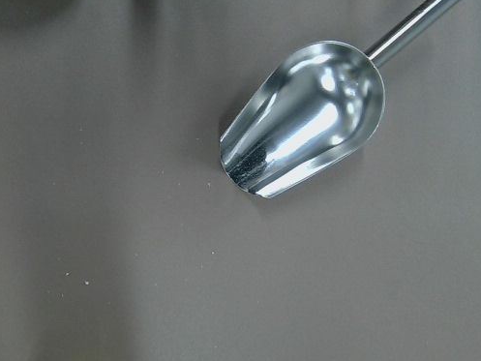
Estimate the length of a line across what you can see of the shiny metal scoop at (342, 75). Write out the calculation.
Physical size ≈ 8.5 cm
Opposite edges: (312, 43), (381, 117)
Size in pixels = √((381 − 312)² + (117 − 43)²) = 101 px
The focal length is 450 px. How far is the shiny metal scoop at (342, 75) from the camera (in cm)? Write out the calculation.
Distance from the camera = focal length × physical size / size in pixels = 450 × 8.5 / 101 = 37.9 cm
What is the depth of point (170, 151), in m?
0.410
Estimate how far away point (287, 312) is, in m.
0.416
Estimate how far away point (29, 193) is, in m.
0.407
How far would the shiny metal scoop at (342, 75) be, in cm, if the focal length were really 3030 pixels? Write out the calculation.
Distance from the camera = focal length × physical size / size in pixels = 3030 × 8.5 / 101 = 255.0 cm
